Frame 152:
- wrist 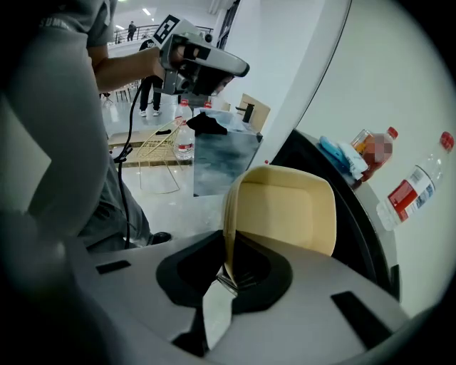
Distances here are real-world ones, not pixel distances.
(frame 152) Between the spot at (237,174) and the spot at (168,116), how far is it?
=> 190.1 cm or so.
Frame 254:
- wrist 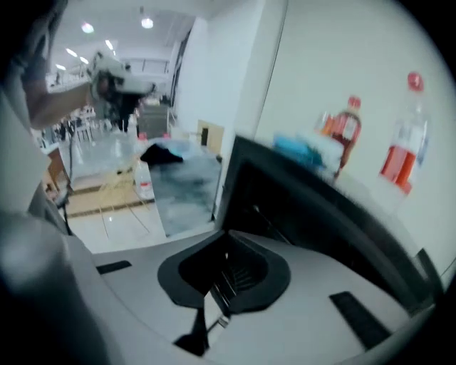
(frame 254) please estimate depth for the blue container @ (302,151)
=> Somewhere near 15.9 cm.
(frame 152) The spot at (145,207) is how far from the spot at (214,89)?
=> My estimate is 125.1 cm.
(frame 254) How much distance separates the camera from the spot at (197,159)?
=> 69.0 cm.
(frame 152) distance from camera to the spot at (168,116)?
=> 176.9 cm.
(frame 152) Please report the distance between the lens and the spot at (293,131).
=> Roughly 20.6 cm.
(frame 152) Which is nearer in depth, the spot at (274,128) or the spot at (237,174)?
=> The spot at (274,128) is the nearer one.
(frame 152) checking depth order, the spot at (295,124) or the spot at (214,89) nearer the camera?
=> It looks like the spot at (214,89) is nearer.
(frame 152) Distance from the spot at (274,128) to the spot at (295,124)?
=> Just about 20.2 cm.
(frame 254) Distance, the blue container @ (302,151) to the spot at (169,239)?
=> About 120.7 cm apart.
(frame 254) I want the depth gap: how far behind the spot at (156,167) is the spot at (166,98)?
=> Roughly 160.3 cm farther from the camera.
